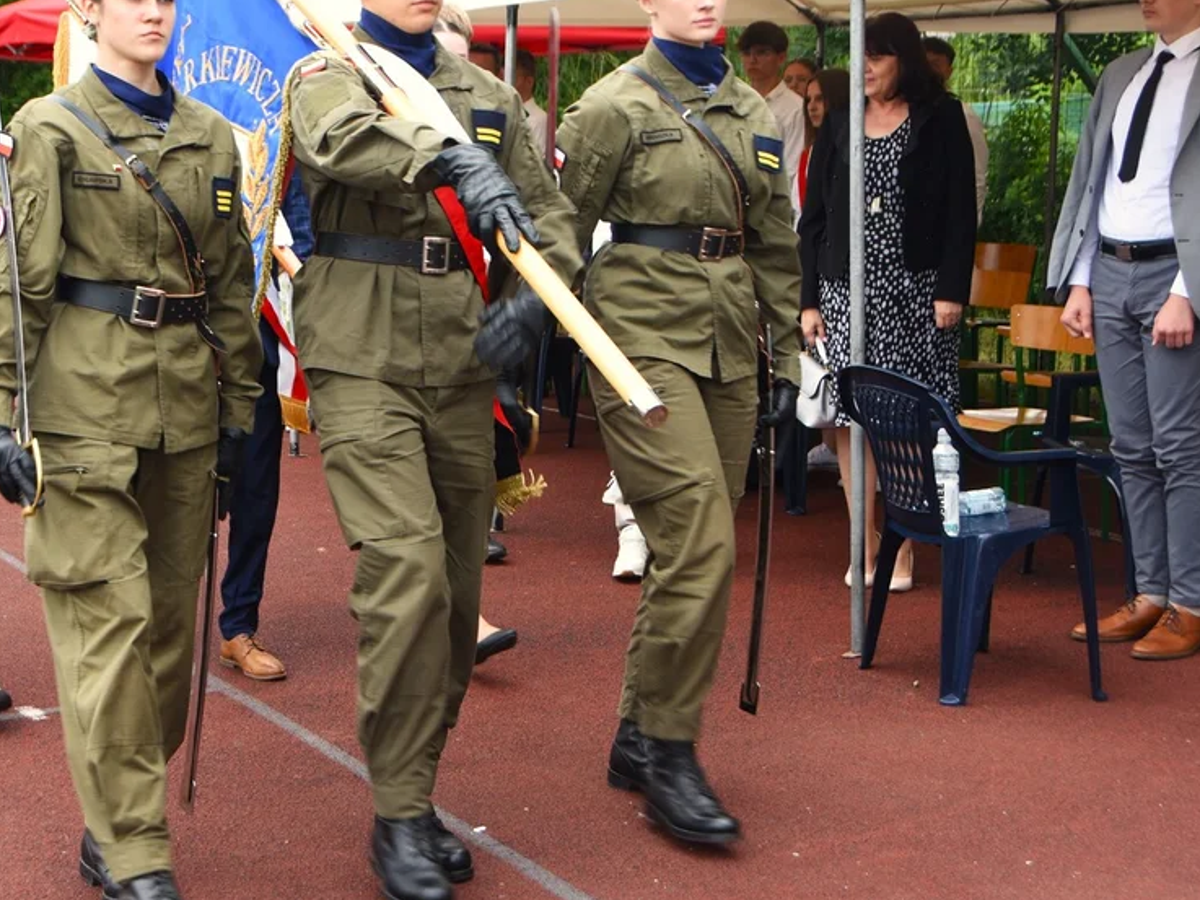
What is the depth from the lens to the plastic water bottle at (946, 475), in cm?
553.9
